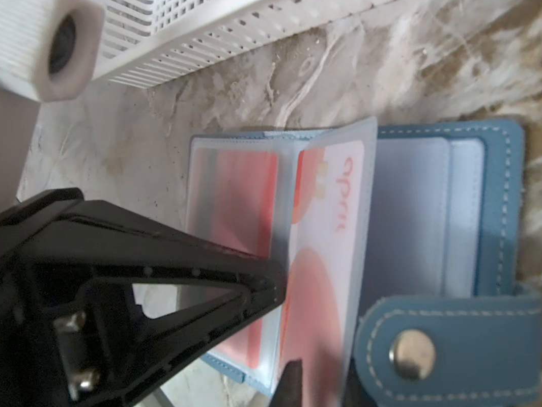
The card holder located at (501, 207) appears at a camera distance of 0.08 m.
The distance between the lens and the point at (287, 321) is 0.13 m.
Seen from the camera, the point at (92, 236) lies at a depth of 0.12 m.
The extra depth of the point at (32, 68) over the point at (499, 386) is 0.03 m.
